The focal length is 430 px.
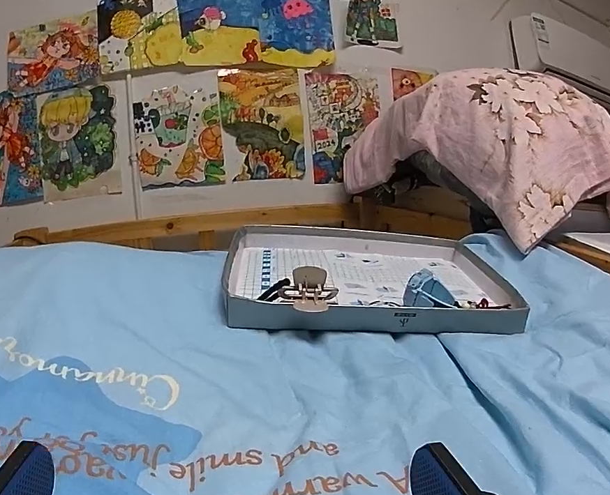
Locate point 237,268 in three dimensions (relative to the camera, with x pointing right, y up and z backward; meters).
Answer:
(-0.087, -0.026, -0.553)

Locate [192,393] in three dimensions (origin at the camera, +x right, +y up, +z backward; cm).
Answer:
(-8.7, -11.5, -31.7)

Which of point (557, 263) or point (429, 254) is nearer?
point (557, 263)

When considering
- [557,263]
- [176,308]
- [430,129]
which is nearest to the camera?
[176,308]

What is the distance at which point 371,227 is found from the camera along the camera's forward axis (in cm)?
136.8

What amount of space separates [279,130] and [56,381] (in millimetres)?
1175

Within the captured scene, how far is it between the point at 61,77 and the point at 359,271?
1.12 metres

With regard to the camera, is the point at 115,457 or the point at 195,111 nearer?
the point at 115,457

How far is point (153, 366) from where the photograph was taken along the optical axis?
33.7 cm

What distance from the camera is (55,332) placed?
0.33 m

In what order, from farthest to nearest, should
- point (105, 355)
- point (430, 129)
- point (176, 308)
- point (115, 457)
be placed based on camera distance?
1. point (430, 129)
2. point (176, 308)
3. point (105, 355)
4. point (115, 457)

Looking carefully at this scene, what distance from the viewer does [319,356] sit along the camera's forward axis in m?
0.40

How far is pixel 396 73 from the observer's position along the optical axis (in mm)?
1424

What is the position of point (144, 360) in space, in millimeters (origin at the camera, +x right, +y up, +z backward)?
(-137, -96, -341)

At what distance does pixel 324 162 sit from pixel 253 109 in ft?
0.93

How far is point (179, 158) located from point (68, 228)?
0.41m

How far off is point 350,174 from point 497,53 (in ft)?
3.10

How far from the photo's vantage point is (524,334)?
0.43 meters

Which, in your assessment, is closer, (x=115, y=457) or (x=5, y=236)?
(x=115, y=457)

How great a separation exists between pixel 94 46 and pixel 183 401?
4.101ft

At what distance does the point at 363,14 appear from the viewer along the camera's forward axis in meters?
1.36

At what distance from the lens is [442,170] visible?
2.875 ft

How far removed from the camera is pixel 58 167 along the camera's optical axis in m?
1.16
